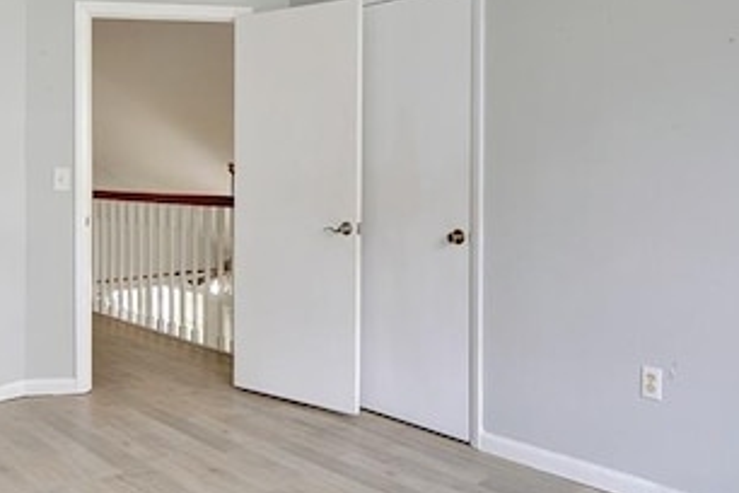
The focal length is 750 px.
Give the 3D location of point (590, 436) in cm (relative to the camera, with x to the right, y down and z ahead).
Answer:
(81, 69, 292)

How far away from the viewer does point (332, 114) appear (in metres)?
3.51

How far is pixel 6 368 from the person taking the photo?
3.71 m

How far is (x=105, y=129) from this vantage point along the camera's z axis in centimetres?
709

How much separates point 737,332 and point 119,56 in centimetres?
577

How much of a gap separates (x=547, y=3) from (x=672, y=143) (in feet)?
2.41

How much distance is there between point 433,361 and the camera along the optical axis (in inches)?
134

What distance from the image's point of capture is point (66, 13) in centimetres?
363

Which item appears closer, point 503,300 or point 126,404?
point 503,300

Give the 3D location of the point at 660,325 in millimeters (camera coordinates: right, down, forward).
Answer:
(999, 260, 2693)

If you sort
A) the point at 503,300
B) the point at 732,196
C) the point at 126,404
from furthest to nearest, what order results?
1. the point at 126,404
2. the point at 503,300
3. the point at 732,196

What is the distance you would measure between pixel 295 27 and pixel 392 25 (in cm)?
51

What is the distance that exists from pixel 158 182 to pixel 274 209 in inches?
164

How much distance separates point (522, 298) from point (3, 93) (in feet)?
8.72

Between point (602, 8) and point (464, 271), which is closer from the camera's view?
point (602, 8)

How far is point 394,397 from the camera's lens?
3584 mm

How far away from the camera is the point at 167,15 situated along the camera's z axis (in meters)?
3.78

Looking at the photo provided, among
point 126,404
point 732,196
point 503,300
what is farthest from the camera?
point 126,404

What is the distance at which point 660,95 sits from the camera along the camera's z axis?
8.56 ft

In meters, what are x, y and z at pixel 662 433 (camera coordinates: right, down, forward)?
(1.00, 0.63, 2.73)

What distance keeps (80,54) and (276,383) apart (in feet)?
6.42

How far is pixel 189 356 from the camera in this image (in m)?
4.63
